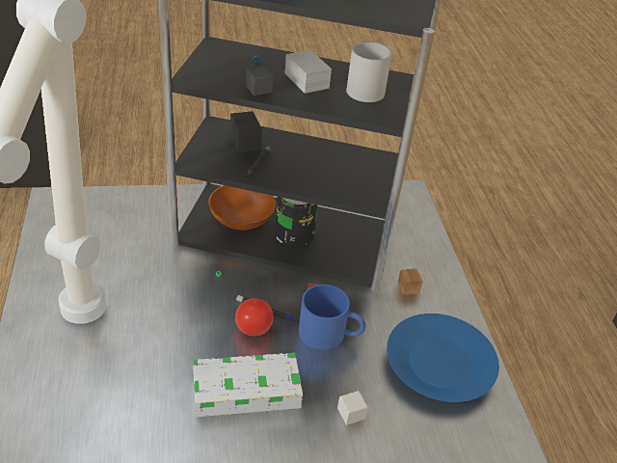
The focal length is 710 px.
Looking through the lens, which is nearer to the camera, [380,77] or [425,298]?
[380,77]

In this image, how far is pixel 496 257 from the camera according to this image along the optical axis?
2713 millimetres

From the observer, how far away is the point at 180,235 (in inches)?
58.01

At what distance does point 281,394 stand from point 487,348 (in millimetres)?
401

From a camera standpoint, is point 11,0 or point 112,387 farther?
point 11,0

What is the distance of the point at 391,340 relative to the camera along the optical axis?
1.29 m

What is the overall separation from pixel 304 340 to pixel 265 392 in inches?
6.39

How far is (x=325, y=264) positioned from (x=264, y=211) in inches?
7.54

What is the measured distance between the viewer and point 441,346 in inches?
51.85

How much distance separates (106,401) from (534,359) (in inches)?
62.85

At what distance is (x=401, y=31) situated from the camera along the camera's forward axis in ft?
3.53

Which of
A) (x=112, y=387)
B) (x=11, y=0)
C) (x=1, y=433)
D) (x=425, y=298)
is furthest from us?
(x=11, y=0)

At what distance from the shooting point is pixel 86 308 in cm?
127.4

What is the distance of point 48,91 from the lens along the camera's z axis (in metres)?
1.02

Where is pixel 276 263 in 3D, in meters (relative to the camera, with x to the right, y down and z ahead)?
(-0.065, 0.065, 1.443)

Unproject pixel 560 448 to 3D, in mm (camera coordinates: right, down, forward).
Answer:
(741, 636, 2091)

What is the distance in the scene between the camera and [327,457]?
1.13 meters

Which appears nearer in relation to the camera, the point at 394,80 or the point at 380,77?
the point at 380,77

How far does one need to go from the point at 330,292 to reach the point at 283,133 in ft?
1.20

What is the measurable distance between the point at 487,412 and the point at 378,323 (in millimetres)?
257

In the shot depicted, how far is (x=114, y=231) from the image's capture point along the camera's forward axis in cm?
148.5

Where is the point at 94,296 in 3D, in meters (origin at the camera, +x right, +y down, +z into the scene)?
(-0.389, 0.119, 1.297)

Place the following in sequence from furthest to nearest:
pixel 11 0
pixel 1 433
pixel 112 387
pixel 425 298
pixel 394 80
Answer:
pixel 11 0 > pixel 425 298 > pixel 394 80 > pixel 112 387 > pixel 1 433
